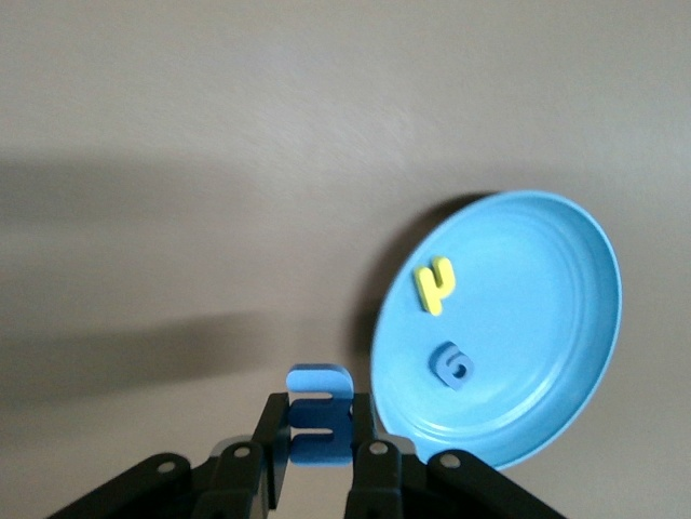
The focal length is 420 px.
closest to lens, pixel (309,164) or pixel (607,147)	pixel (309,164)
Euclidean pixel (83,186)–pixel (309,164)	0.111 m
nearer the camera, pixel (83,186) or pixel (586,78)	pixel (83,186)
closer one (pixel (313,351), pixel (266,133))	pixel (266,133)
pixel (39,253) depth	0.197 m
